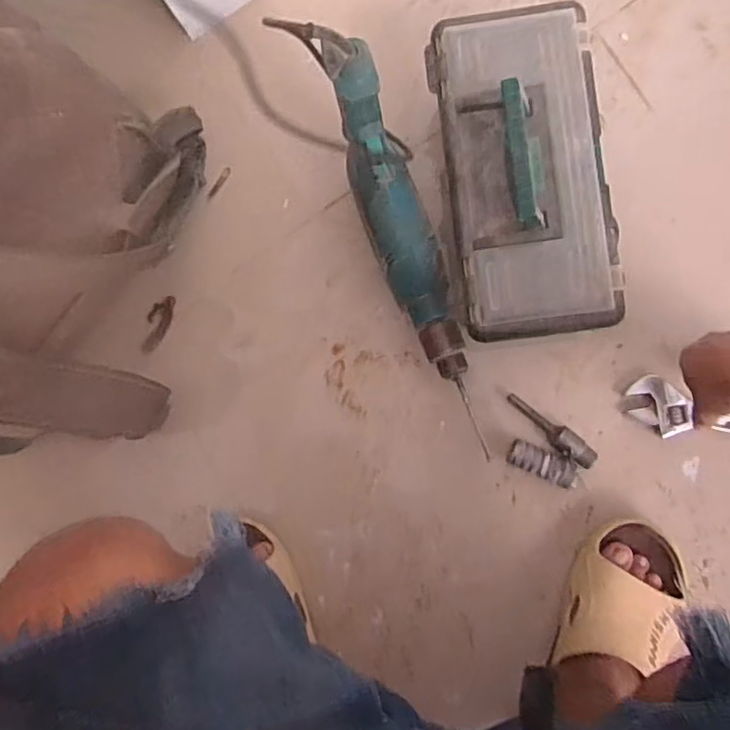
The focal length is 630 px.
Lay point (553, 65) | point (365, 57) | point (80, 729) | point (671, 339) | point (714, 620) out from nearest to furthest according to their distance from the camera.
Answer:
point (80, 729) < point (714, 620) < point (365, 57) < point (553, 65) < point (671, 339)

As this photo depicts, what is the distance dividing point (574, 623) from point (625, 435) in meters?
0.19

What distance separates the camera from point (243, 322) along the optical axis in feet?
2.26

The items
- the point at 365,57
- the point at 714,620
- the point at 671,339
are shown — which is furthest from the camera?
the point at 671,339

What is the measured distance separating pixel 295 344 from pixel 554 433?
285 mm

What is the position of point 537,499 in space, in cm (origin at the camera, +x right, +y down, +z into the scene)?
(17.8, 13.9, 64.7)

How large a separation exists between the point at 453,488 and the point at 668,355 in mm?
259

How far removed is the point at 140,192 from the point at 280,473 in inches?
12.49

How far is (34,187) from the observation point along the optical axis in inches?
17.67

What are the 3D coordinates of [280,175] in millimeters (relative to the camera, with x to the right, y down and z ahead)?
(-91, -206, 690)

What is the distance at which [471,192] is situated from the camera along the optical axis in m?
0.56

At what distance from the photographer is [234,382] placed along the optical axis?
69.5cm

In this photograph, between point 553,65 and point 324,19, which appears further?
point 324,19

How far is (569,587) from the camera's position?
620 mm

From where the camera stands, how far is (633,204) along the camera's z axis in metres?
0.64

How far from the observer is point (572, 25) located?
1.790 feet

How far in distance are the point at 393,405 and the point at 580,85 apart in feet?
1.15

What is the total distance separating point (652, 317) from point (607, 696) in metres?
0.36

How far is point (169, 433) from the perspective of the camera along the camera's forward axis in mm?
702

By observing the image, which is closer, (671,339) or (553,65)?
(553,65)

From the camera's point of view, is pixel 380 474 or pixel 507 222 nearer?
pixel 507 222

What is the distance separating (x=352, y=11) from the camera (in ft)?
2.26

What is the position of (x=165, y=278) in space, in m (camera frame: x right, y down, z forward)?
(-0.215, -0.093, 0.692)
